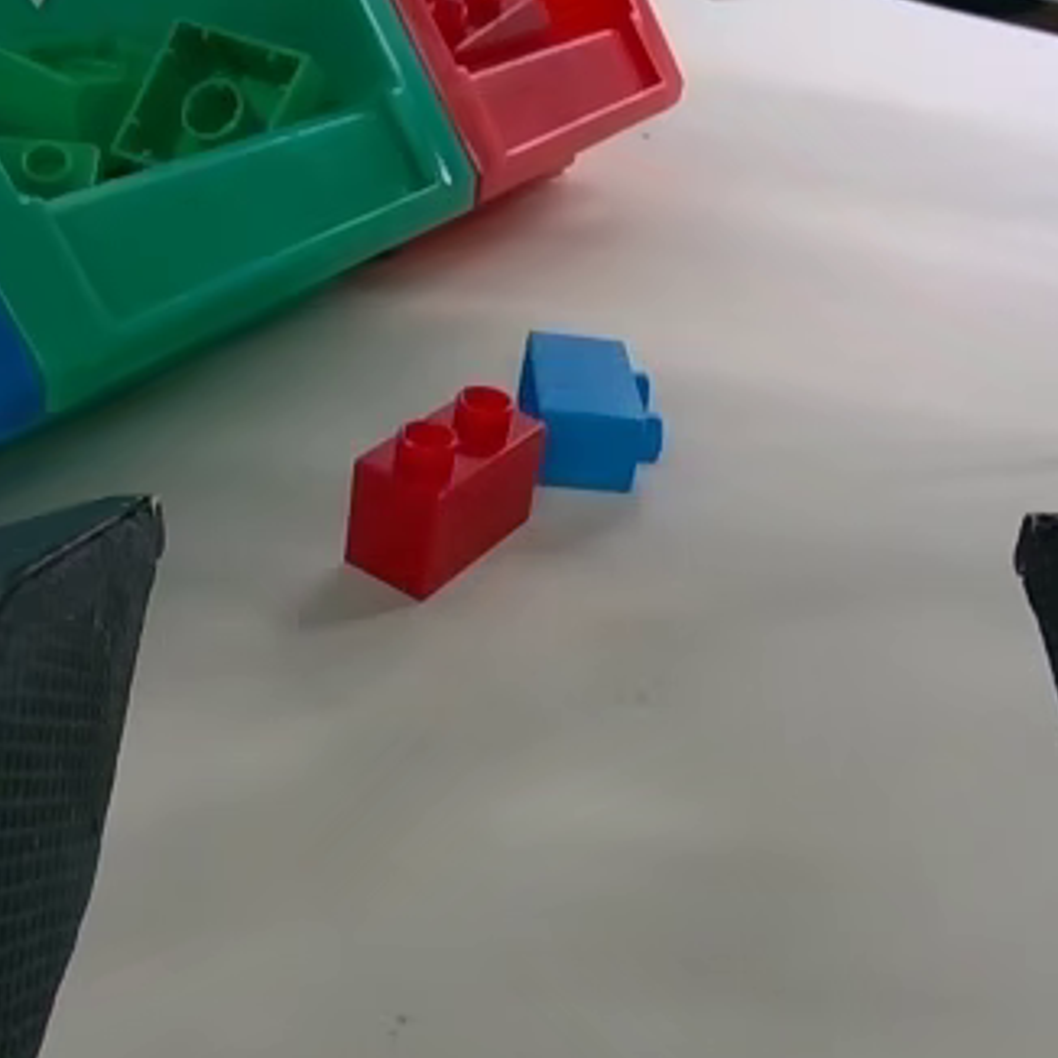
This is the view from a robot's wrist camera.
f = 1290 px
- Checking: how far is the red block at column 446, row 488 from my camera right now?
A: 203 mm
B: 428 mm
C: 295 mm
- A
